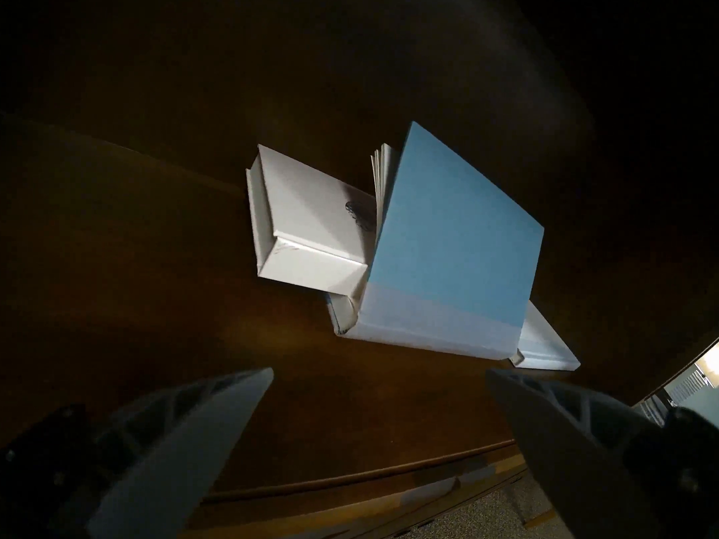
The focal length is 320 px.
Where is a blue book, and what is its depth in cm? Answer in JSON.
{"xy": [448, 285], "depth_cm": 28.7}
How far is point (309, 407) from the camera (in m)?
0.191
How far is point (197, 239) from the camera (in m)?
0.233
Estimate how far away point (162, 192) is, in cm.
24.4
